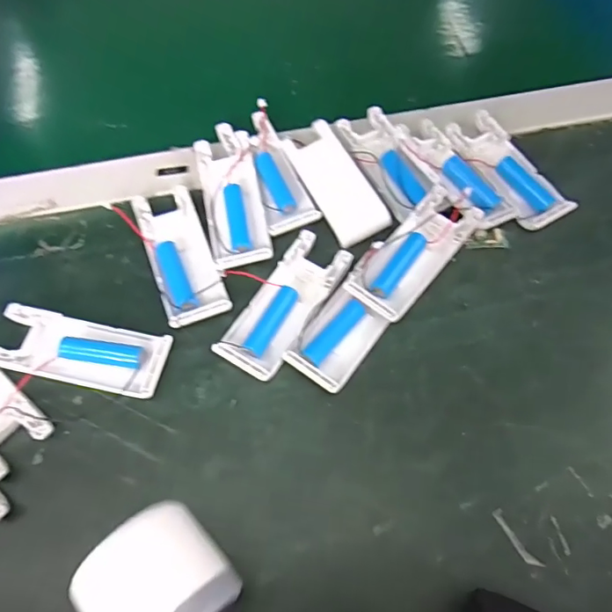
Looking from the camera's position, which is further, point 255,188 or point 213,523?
point 255,188

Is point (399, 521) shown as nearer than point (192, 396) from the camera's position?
Yes

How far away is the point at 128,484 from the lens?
281mm

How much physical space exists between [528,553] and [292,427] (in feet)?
0.467

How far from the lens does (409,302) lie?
32.3cm

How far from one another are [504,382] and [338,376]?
102mm

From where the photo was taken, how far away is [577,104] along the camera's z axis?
0.432m

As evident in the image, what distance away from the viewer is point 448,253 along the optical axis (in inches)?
13.35

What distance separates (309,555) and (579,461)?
0.163 meters

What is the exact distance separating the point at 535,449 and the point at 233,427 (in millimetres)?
175

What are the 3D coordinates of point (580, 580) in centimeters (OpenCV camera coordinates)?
(14.3, 14.3, 26.4)

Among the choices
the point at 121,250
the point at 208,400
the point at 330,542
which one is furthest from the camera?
the point at 121,250

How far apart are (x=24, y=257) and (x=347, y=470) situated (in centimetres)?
25.6

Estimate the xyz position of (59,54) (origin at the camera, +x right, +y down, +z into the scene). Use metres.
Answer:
(-0.376, -0.384, 0.774)

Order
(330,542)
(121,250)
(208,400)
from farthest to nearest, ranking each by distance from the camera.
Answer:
(121,250) > (208,400) > (330,542)

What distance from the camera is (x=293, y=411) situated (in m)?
0.303

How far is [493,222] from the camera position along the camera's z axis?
353 mm

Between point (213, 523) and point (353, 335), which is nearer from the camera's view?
point (213, 523)

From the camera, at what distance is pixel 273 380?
0.310m

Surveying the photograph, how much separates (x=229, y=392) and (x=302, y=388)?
4.5 cm

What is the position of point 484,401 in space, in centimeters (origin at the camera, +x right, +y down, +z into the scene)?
(10.8, 5.8, 30.7)

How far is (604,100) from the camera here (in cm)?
43.6

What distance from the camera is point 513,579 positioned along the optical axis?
0.861ft
